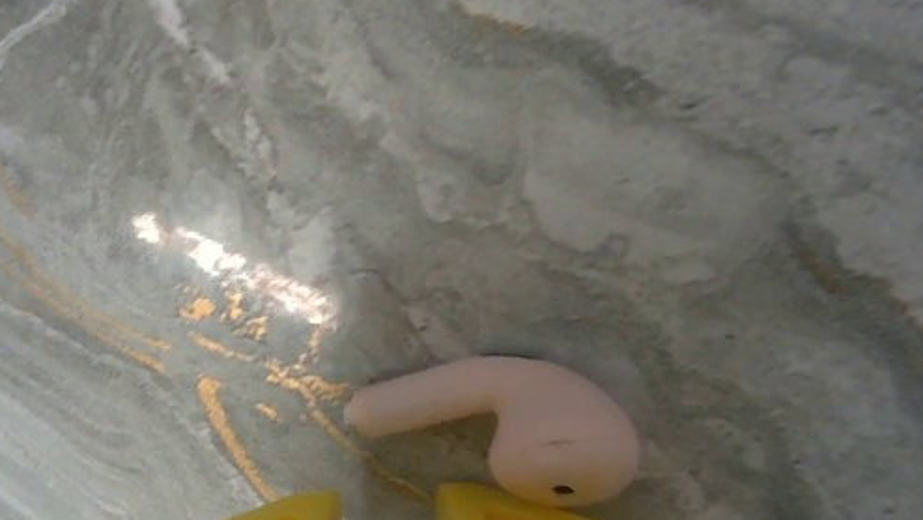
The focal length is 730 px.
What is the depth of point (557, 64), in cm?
7.2
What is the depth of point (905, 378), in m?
0.070
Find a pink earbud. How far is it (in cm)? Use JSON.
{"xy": [565, 446], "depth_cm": 7.8}
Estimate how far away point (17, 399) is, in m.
0.113
